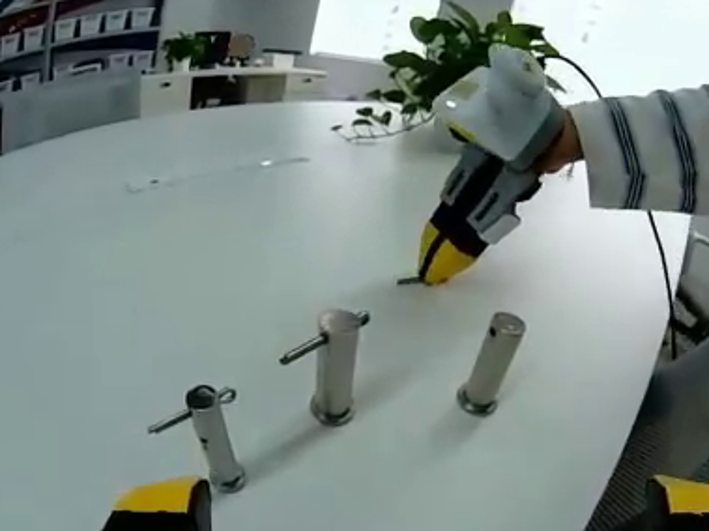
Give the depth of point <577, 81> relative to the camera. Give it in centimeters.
198.5
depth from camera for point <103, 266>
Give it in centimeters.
31.4
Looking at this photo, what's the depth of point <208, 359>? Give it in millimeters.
237
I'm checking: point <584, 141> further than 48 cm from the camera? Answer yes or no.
no
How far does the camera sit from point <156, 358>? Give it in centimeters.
23.3
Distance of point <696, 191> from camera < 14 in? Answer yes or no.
yes
